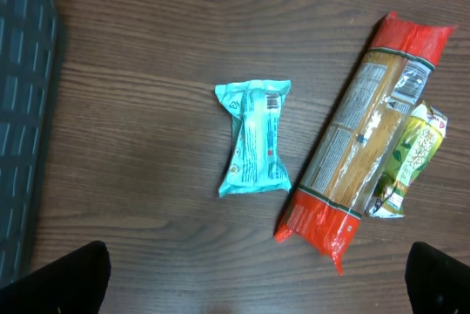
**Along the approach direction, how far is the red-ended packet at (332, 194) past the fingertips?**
18.1 centimeters from the fingertips.

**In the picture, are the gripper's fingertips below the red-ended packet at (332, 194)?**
Yes.

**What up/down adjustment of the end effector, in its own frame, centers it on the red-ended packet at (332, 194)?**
It's 9.5 centimeters down in the gripper's frame.

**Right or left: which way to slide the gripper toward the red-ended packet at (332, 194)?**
Right for the red-ended packet at (332, 194).

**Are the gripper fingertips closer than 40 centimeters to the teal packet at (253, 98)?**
Yes

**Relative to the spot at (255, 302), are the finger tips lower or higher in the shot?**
In the shot, the finger tips appear higher than the spot at (255, 302).

